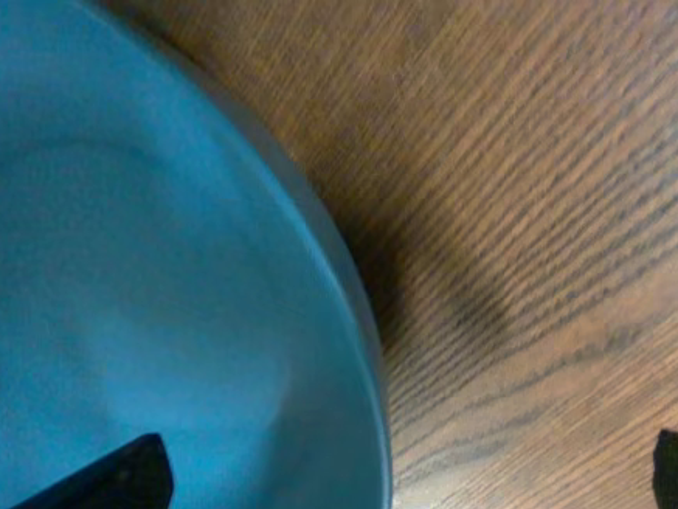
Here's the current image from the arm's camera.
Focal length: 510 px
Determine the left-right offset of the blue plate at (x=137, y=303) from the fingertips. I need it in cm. left: 8.1
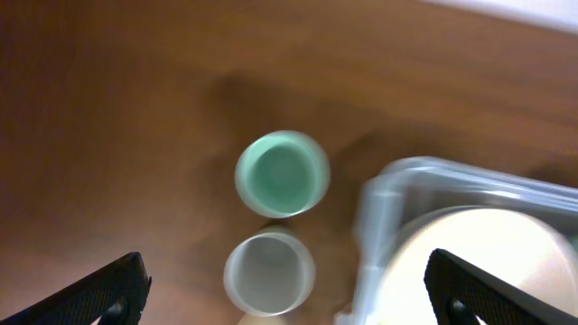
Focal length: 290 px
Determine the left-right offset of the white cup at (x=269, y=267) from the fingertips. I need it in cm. left: 2.5
